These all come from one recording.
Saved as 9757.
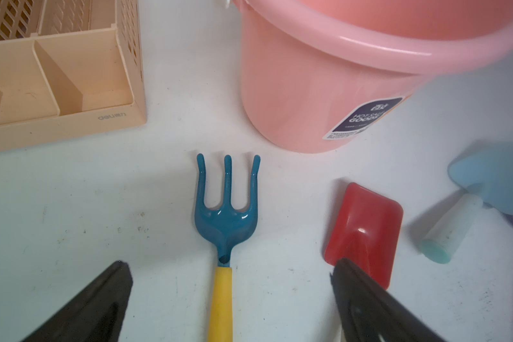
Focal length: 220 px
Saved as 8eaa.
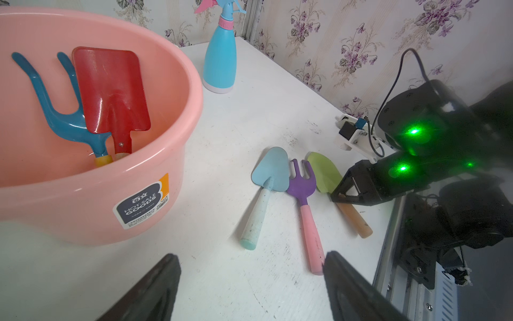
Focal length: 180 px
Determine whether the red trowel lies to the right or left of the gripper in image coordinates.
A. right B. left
B. left
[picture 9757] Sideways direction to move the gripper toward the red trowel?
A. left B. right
B. right
